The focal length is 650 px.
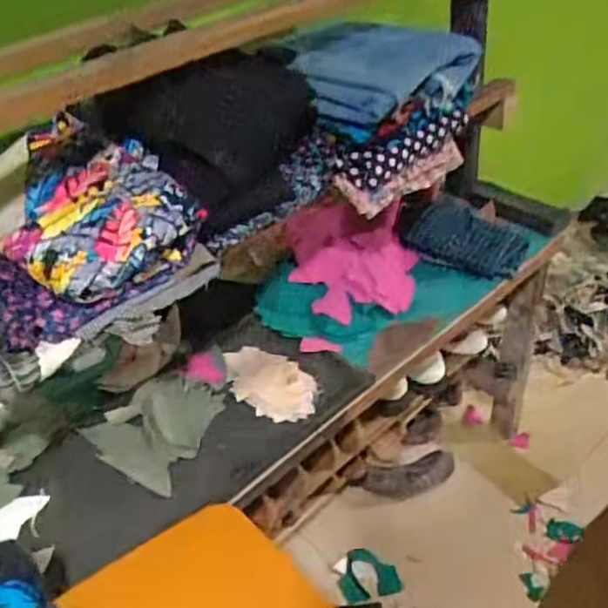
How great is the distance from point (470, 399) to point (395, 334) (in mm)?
754

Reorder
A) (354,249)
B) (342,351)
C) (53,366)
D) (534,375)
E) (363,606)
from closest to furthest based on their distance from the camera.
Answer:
1. (53,366)
2. (342,351)
3. (354,249)
4. (363,606)
5. (534,375)

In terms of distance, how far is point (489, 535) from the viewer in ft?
4.61

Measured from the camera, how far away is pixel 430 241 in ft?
3.72

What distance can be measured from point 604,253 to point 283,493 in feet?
5.19

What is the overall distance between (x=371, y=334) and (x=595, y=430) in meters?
0.90

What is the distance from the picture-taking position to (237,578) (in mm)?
699

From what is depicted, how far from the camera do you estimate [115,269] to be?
0.62 meters

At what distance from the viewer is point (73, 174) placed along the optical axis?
27.87 inches

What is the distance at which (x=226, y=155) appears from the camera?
74.8 centimetres

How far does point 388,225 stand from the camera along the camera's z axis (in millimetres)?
1146

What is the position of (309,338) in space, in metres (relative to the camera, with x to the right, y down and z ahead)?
(0.009, 0.052, 0.986)

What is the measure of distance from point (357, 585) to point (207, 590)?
0.72 meters

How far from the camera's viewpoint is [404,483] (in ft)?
4.69

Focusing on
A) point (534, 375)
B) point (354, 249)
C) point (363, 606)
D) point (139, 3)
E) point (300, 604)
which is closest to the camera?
point (300, 604)

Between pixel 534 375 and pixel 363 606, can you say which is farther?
pixel 534 375

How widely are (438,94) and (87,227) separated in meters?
0.46

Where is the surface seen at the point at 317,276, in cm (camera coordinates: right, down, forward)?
(2.3, -4.6, 108.4)

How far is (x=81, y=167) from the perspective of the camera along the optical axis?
0.72 m

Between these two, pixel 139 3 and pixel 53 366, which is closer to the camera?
pixel 53 366

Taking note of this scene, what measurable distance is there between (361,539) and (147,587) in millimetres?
810

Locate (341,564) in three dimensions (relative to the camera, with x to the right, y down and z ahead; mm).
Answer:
(79, 543, 1348)

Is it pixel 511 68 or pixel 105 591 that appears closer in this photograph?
pixel 105 591
